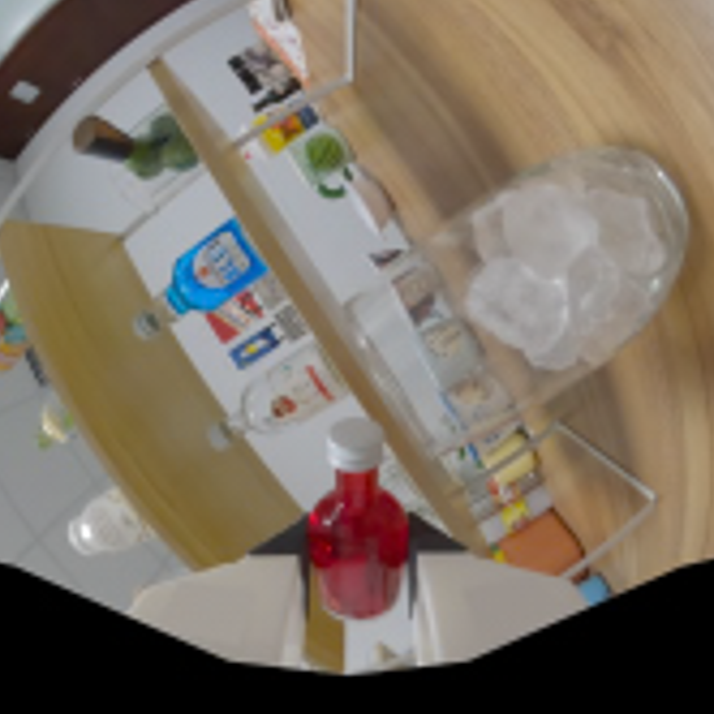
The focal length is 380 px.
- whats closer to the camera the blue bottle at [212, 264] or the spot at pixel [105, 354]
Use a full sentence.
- Weighing the blue bottle at [212, 264] against the spot at pixel [105, 354] for camera distance, the nearer is the blue bottle at [212, 264].
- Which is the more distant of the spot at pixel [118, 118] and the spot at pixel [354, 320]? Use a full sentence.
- Of the two, the spot at pixel [118, 118] and the spot at pixel [354, 320], the farther is the spot at pixel [118, 118].
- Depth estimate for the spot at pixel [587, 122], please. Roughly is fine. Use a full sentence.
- The distance from the camera to the spot at pixel [587, 122] is 12 centimeters.
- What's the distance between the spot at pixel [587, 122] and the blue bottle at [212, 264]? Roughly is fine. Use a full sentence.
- The segment joining the spot at pixel [587, 122] and the blue bottle at [212, 264] has a length of 20 centimeters.
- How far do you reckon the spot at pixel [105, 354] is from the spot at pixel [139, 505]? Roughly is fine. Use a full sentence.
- The direct distance between the spot at pixel [105, 354] and the spot at pixel [139, 505] works out to 12 centimeters.
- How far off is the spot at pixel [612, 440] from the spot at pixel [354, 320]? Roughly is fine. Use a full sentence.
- In the real scene, the spot at pixel [354, 320] and the spot at pixel [612, 440] are separated by 30 centimeters, point to point.
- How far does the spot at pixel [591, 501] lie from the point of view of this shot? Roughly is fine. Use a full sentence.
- The spot at pixel [591, 501] has a depth from the camera of 43 centimeters.
